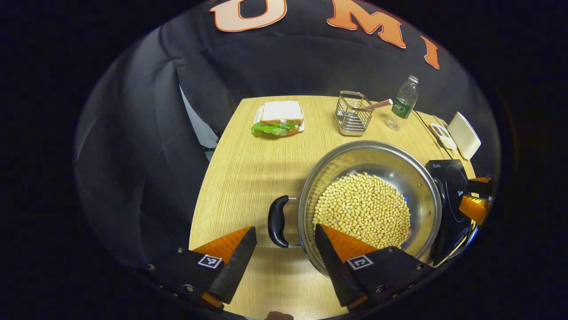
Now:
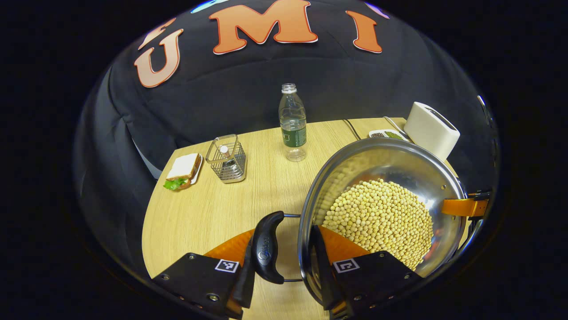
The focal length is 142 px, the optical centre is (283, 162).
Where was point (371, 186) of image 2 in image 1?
[356, 178]
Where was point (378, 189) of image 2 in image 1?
[362, 180]
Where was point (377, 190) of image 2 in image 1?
[361, 181]
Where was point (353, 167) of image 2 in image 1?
[344, 161]
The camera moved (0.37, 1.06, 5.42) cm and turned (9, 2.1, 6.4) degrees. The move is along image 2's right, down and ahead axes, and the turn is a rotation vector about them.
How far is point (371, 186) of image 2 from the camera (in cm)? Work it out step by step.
Match in image 1: (356, 178)
Lens distortion: too large to triangulate
Depth ≈ 18.4 cm
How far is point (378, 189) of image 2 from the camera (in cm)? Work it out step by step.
Match in image 1: (362, 180)
Lens distortion: too large to triangulate
Depth ≈ 17.9 cm
